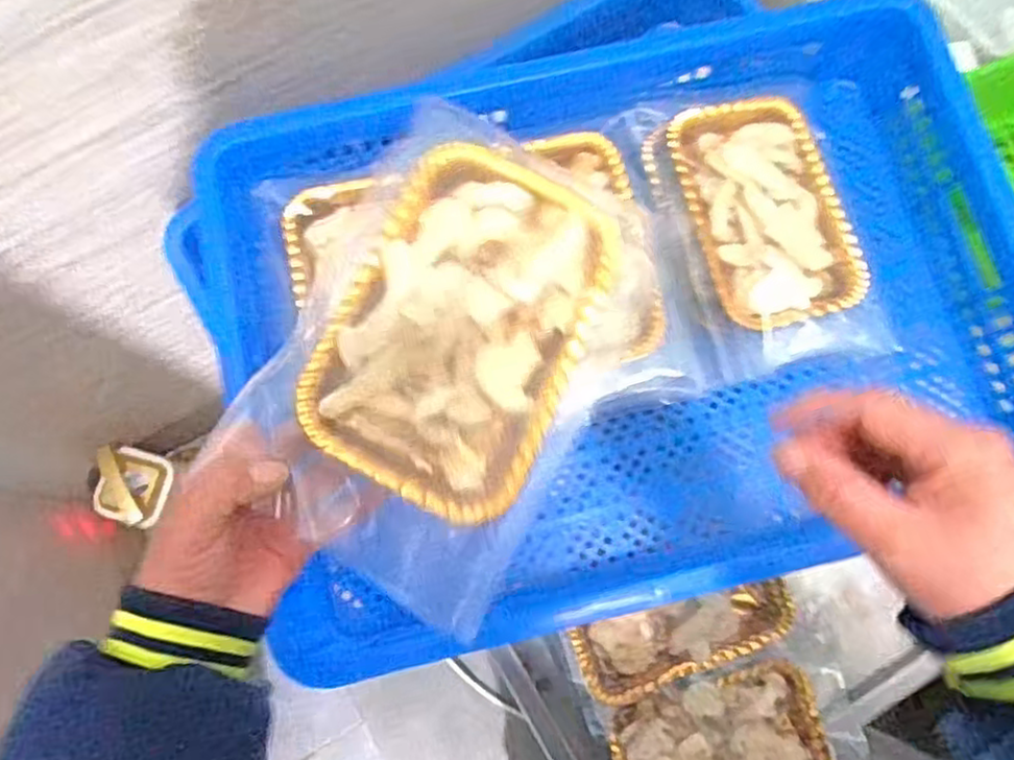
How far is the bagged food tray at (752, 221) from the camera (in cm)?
59.7
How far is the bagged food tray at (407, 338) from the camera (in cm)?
38.6
